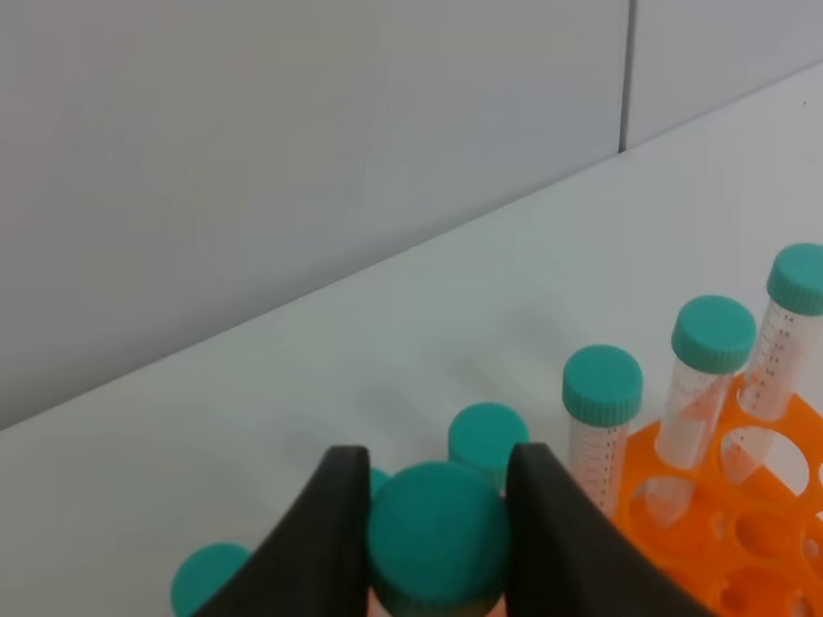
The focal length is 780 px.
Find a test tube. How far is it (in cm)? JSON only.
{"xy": [601, 375], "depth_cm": 19.9}
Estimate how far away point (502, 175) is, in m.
0.43
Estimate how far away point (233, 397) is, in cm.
36.6
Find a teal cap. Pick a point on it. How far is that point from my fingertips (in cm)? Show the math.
Where the fingertips would meet: pixel (440, 503), depth: about 12.4 cm
Teal cap: pixel (439, 539), depth: about 10.5 cm
Forward = object depth - fingertip depth = 10.5 - 12.4 = -1.9 cm
Right of the fingertips: about -0.1 cm
Down from the fingertips: about 0.0 cm
Distance = sqrt(forward^2 + right^2 + down^2) = sqrt((-1.9)^2 + (-0.1)^2 + 0.0^2) = 1.9 cm
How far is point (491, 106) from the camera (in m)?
0.40
